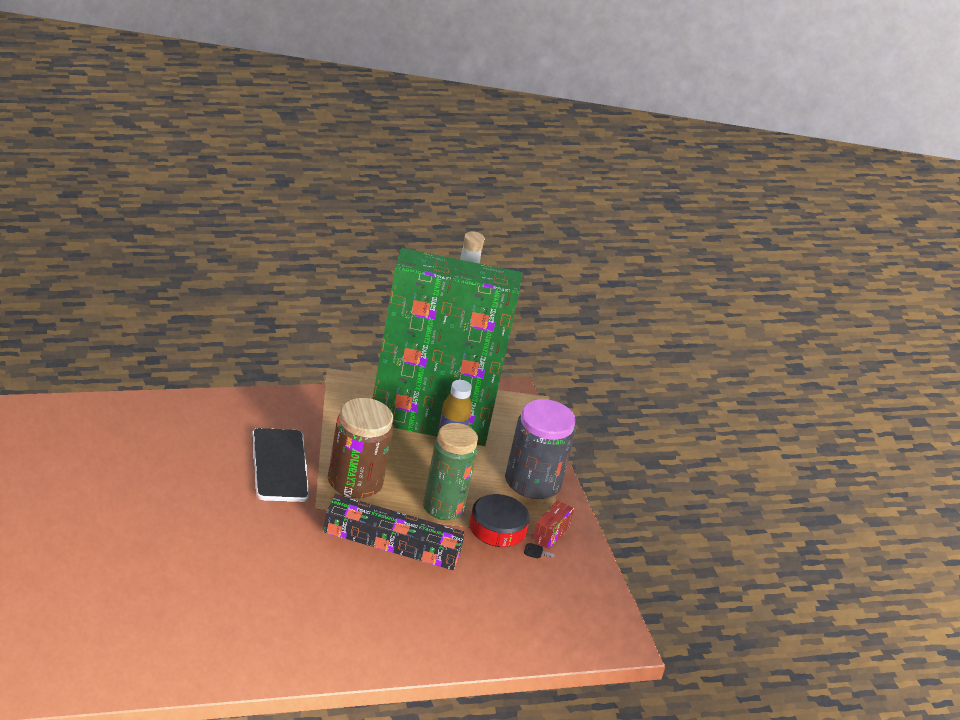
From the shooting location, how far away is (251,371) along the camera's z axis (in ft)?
13.54

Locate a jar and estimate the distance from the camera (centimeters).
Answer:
(450,471), 284.8 centimeters

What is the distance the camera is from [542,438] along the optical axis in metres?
2.92

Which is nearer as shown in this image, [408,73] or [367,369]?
[367,369]

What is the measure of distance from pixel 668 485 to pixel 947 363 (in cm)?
91.6

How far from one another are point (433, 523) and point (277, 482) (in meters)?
0.24

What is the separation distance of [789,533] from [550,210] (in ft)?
3.91

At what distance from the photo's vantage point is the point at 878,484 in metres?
4.18

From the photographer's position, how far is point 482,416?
9.946ft

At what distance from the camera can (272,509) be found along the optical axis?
9.403ft

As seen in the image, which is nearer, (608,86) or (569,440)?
(569,440)

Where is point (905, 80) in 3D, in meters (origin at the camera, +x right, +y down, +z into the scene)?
(1.131, -0.743, 5.271)

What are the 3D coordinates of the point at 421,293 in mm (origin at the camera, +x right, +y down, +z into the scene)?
(-86, -98, 2913)

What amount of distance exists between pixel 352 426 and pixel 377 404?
0.07 meters

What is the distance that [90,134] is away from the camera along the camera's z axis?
4763 mm

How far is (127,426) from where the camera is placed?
9.711ft

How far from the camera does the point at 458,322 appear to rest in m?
2.94

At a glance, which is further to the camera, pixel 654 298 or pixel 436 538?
pixel 654 298
